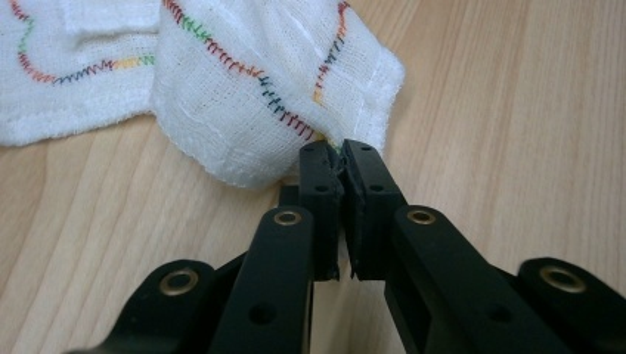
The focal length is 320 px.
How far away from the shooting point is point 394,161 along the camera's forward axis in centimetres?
11.9

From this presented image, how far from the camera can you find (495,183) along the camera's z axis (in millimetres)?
116

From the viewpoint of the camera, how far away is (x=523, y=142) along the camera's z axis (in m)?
0.122

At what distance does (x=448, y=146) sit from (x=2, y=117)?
0.173 m

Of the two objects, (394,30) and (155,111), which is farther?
(394,30)

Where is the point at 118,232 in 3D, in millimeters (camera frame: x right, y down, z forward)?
(-68, 19, 111)

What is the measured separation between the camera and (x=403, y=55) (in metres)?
0.136

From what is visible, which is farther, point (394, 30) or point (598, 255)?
point (394, 30)

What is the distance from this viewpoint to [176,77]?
0.096 meters

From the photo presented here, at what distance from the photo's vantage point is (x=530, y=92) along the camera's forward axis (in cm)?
12.9

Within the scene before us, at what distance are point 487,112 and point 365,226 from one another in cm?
8.3

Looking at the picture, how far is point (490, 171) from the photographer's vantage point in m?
0.118

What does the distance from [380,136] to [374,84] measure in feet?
0.062

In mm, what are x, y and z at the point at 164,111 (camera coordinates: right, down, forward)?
(-47, -21, 101)

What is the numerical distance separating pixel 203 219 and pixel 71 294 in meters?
0.048

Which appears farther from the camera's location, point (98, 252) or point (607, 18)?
point (607, 18)

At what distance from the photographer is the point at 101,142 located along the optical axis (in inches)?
4.83

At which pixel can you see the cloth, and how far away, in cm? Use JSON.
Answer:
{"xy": [244, 103], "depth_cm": 10.4}
